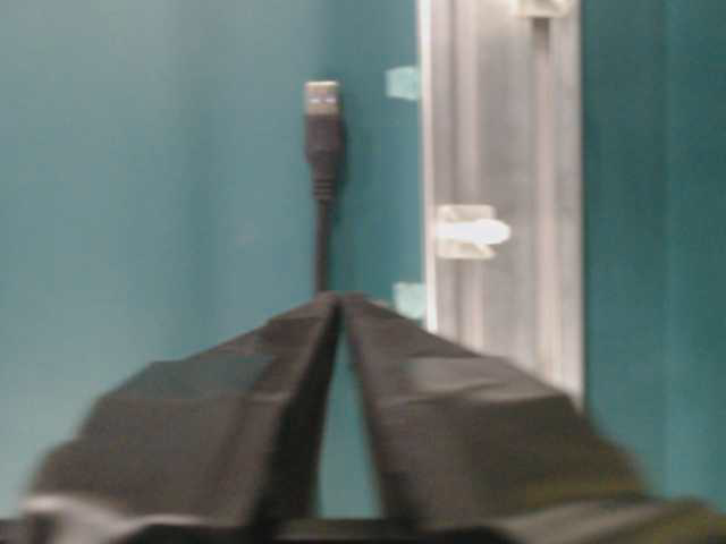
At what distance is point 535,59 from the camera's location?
0.28 metres

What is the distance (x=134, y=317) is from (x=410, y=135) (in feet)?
0.46

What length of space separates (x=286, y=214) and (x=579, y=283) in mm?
123

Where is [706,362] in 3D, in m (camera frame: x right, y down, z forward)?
(0.149, 0.034, 0.316)

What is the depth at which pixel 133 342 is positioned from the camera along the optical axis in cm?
31.6

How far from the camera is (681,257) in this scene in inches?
12.30

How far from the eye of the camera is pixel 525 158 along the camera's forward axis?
28.8cm

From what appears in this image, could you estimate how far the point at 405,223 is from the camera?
0.31m

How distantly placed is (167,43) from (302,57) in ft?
0.18

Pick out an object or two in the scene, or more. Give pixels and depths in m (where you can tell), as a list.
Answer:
- USB cable (320, 170)
- silver rail (499, 135): 0.287 m

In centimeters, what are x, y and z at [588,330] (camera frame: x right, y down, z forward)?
(9.8, 2.0, 31.4)

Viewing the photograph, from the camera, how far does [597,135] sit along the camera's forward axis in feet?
1.01

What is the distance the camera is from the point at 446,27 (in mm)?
289

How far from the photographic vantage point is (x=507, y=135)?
0.941 feet

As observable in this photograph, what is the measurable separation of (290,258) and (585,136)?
134 mm
